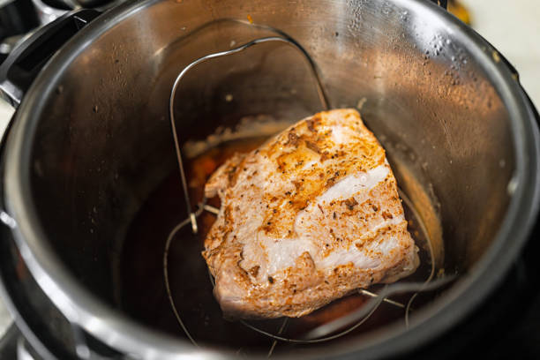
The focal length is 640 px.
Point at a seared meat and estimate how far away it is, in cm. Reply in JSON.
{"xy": [307, 221], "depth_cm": 32.8}
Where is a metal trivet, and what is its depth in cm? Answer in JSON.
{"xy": [341, 321], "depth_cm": 35.2}
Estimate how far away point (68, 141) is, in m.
0.325
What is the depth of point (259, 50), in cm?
39.1
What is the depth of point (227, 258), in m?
0.326
